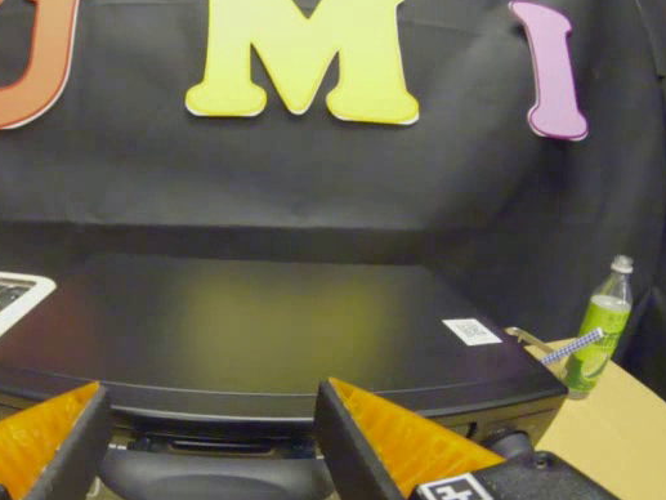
Measure the spot at pixel (x=542, y=124) to the spot at pixel (x=371, y=383), straight line. In metres, please. 0.661 metres
Has the spot at pixel (x=371, y=383) got more than 0.43 metres of space between it and the camera? no
Taking the spot at pixel (x=430, y=449) as the closer one, how much farther is the spot at pixel (x=4, y=289), in metres? 0.198 metres
How far away does the spot at pixel (x=542, y=124) sit from the point where this was shot, in metres? 0.650 metres
If you stretched a string from the spot at pixel (x=159, y=88) straight to the spot at pixel (x=4, y=289), how long would it be, in metres? 0.373 metres
depth from camera for the spot at pixel (x=399, y=442)
In metres, please. 0.109 metres
